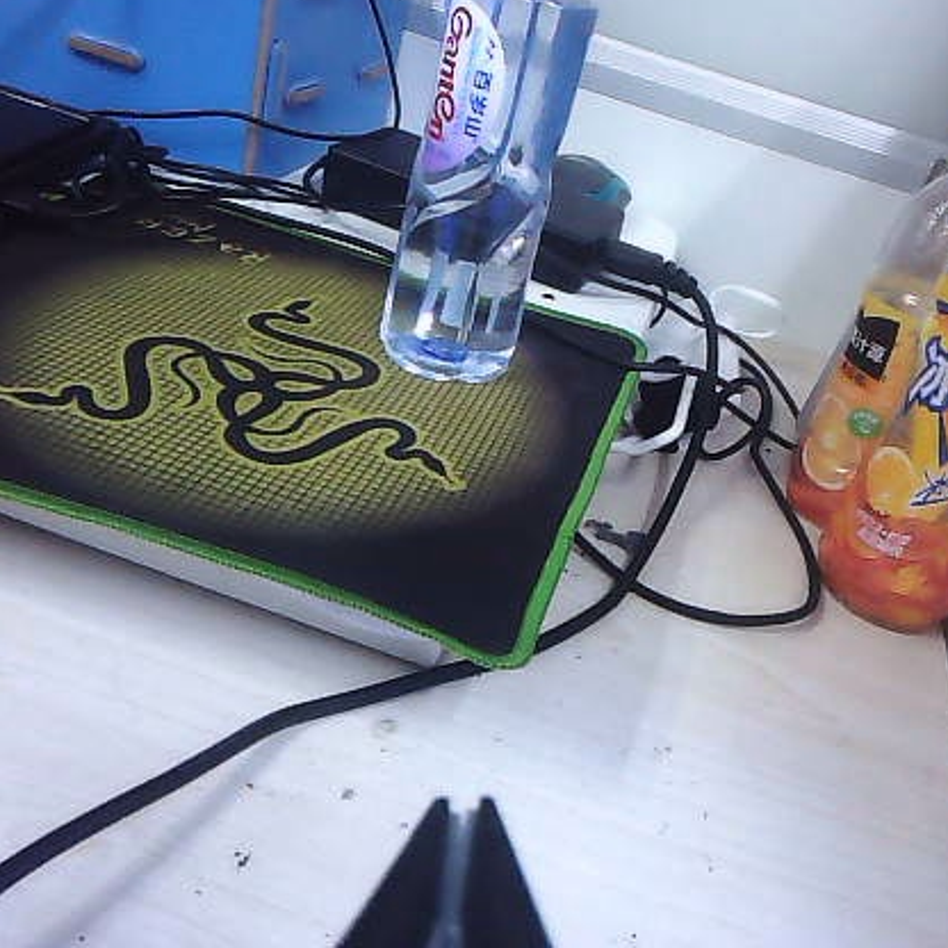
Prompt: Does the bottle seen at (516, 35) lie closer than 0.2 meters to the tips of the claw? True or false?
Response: False.

